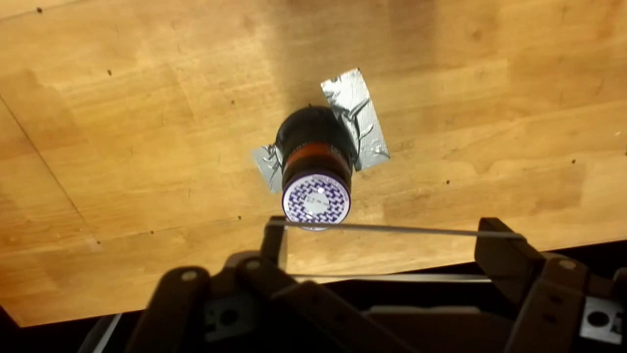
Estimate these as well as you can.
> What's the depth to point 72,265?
about 55.7 cm
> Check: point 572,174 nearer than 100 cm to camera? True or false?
true
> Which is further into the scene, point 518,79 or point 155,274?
point 155,274
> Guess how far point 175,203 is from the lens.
about 50.1 cm
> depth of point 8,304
about 59.9 cm
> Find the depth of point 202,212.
about 50.7 cm
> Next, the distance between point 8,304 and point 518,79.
about 83.3 cm
